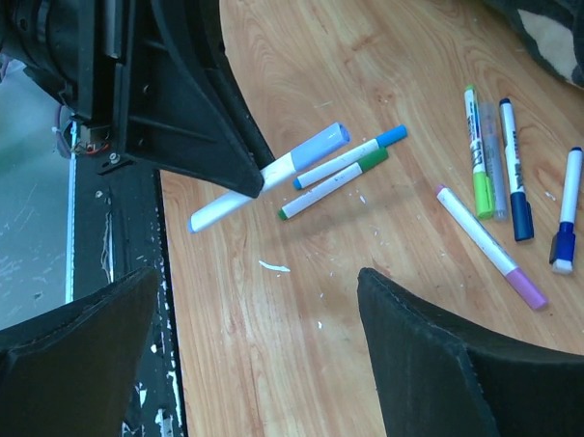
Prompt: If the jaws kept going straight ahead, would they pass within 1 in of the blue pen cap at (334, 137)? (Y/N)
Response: N.

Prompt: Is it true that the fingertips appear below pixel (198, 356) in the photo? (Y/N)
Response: N.

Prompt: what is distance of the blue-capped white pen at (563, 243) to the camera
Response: 10.9 in or so.

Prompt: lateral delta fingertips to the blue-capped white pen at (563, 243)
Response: From here, 8.8 in right.

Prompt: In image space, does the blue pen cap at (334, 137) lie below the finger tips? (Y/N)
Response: N.

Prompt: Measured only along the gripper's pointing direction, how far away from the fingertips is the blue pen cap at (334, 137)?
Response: That'd be 2.6 in.

